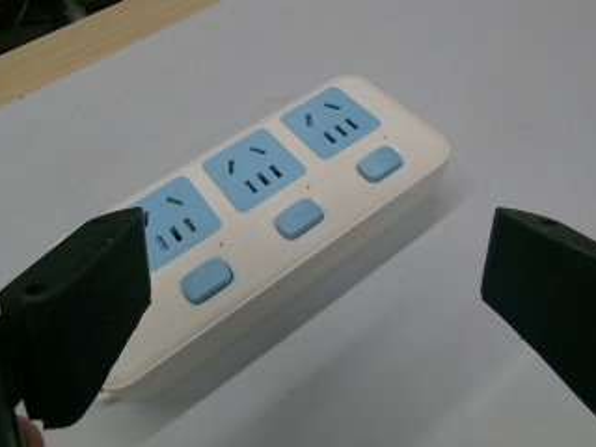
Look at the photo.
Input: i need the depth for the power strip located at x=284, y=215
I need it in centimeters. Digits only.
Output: 15.7
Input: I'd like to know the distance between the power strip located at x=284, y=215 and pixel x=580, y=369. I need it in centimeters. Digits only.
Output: 10.4
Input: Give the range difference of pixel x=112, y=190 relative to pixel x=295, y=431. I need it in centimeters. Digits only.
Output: 6.3
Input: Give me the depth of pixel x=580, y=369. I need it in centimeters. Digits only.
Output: 7.6
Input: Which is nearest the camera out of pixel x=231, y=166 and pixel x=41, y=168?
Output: pixel x=231, y=166
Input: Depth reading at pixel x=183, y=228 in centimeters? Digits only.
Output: 15.8
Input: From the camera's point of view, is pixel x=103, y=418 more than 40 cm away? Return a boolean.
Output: false
